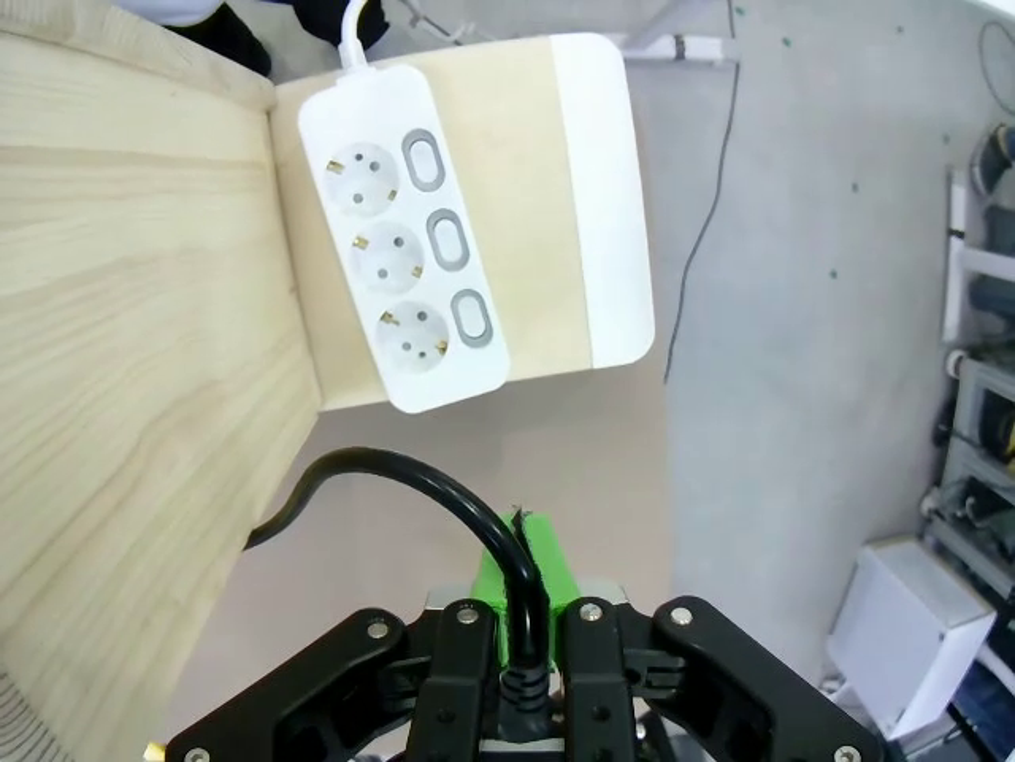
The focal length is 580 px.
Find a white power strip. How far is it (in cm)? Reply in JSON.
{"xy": [375, 146], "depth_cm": 26.2}
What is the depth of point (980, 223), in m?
1.293
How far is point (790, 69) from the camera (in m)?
1.143
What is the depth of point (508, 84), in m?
0.291
